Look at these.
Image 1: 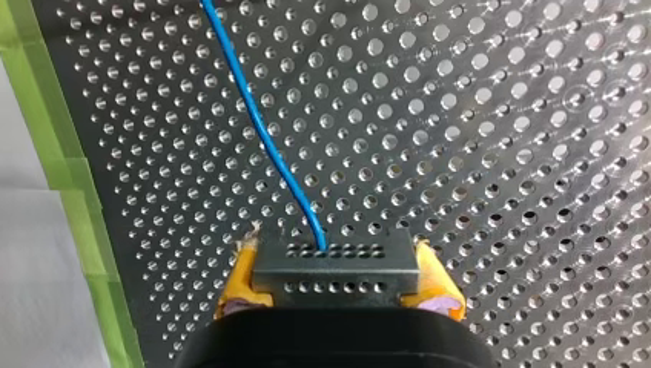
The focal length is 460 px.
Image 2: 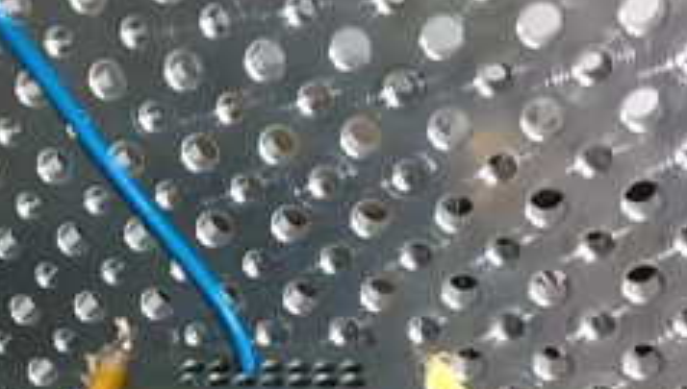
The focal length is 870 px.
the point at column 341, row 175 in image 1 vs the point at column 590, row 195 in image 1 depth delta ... 4.6 centimetres
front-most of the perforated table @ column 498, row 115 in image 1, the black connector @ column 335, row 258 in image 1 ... the black connector
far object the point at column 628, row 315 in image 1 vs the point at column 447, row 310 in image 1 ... the point at column 628, row 315 in image 1
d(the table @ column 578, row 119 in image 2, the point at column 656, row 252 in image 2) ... 3.6 centimetres
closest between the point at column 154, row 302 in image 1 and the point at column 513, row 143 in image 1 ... the point at column 513, row 143 in image 1
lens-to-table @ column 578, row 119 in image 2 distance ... 19.7 centimetres
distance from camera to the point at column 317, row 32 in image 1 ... 29.5 centimetres
